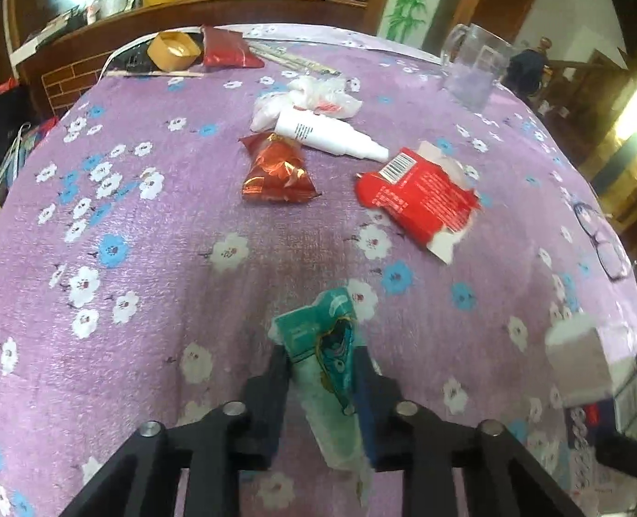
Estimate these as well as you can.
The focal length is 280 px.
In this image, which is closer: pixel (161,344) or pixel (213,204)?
pixel (161,344)

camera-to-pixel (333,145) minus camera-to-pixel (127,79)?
about -65 mm

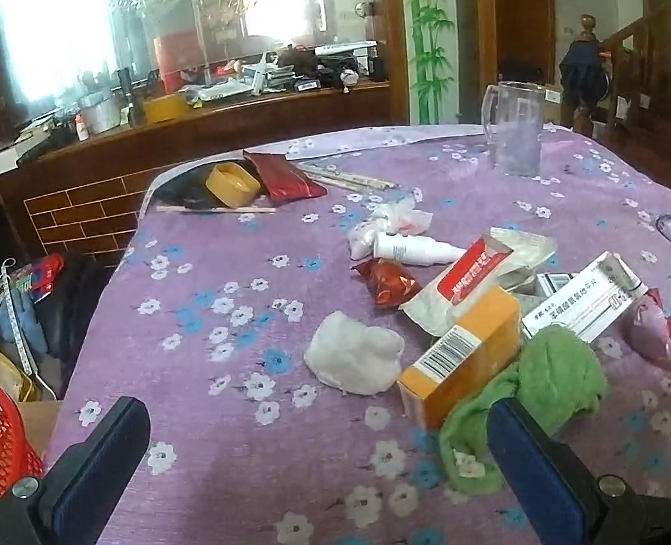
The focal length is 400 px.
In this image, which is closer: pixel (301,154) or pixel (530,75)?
pixel (301,154)

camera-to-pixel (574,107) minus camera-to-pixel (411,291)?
about 2227 mm

